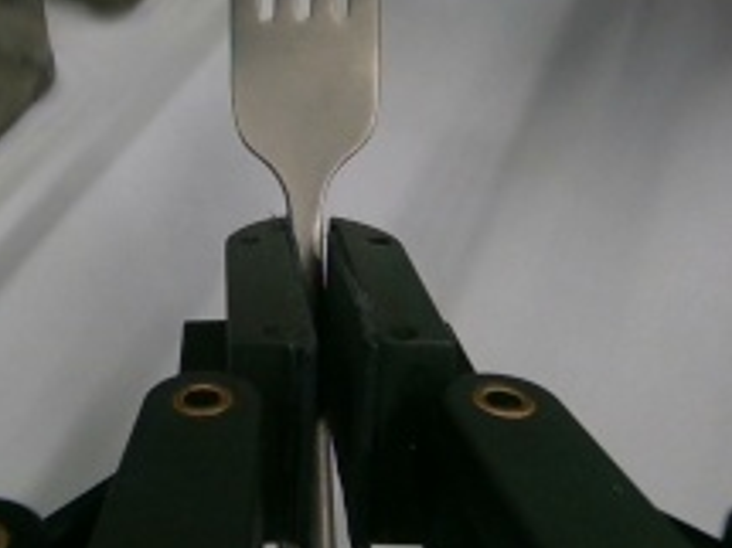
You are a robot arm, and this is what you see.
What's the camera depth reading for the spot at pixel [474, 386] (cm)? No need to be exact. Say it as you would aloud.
Eight centimetres.
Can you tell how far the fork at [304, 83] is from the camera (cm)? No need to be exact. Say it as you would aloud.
Eleven centimetres.
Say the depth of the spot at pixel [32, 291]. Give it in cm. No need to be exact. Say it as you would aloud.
Sixteen centimetres.
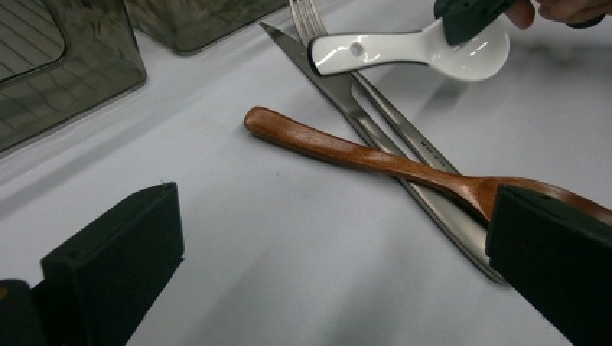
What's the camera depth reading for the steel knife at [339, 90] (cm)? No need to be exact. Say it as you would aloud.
Twenty centimetres.
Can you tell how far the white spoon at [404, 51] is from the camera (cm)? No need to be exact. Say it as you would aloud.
Seventeen centimetres.
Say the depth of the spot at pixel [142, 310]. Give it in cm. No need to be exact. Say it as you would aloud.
Seven centimetres.
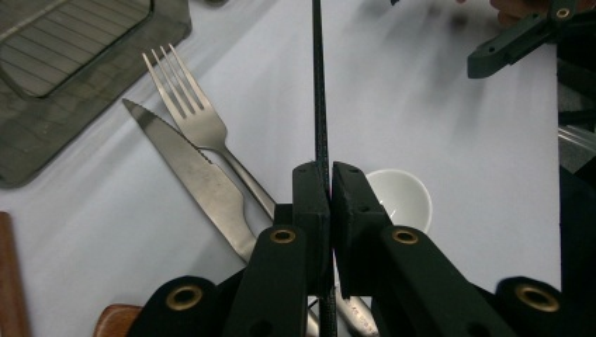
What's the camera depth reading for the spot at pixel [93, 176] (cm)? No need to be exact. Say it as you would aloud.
Sixteen centimetres.
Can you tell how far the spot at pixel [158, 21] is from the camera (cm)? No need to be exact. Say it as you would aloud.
Eighteen centimetres.
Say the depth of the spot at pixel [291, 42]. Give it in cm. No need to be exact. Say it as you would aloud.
Twenty-three centimetres.
